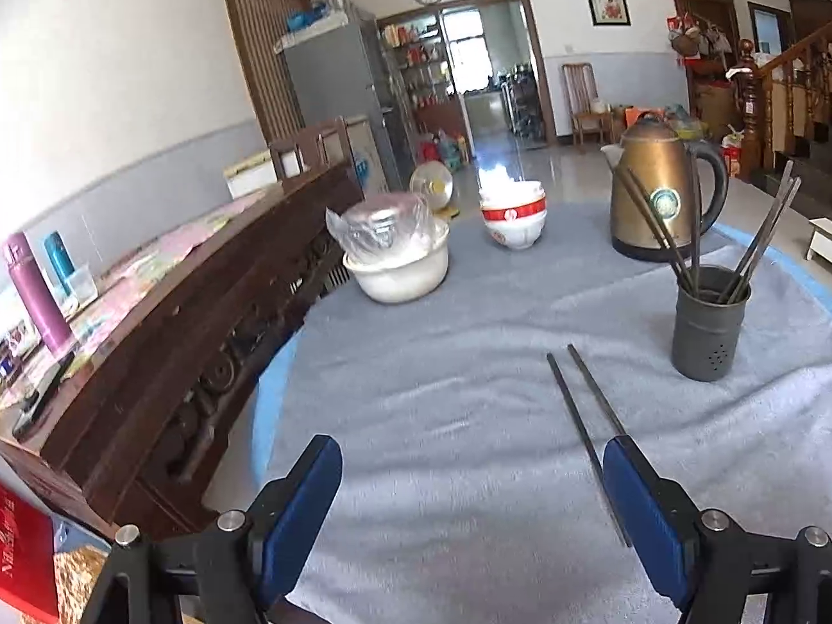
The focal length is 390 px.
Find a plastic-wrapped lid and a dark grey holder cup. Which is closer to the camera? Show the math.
Plastic-wrapped lid: at (390, 229), depth ≈ 55.1 cm
Dark grey holder cup: at (707, 328), depth ≈ 32.5 cm
Depths: 32.5 < 55.1
Closer: dark grey holder cup
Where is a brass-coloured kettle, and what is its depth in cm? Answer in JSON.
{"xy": [650, 148], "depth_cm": 48.9}
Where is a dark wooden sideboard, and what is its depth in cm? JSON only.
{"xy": [176, 345], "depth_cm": 38.8}
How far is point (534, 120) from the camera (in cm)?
426.2
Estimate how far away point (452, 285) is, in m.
0.63
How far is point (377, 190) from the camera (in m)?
2.39
